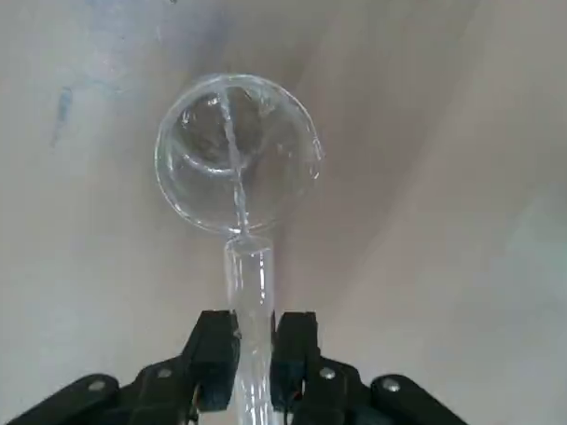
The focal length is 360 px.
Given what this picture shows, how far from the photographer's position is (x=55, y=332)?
0.966 feet

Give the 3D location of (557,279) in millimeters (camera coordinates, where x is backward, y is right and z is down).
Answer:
(-411, 314, 77)

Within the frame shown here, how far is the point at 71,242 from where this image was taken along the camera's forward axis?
26.6cm

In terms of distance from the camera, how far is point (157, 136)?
248mm

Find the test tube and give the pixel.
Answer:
(252, 334)

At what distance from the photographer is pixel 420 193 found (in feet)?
1.040

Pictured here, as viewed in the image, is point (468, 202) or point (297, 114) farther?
point (468, 202)

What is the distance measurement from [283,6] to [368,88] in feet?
0.272

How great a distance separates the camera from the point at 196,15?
0.223 metres

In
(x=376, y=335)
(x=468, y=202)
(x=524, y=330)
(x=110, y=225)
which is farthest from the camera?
(x=524, y=330)

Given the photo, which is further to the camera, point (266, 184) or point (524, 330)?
point (524, 330)

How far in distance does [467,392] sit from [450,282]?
201 mm

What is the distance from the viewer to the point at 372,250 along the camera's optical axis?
0.332m

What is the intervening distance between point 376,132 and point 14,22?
244 mm

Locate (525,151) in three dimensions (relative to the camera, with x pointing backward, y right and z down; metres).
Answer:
(-0.324, 0.218, -0.055)

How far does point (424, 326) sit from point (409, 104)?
0.244 metres

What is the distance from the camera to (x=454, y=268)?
366mm

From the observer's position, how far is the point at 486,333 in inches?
16.65
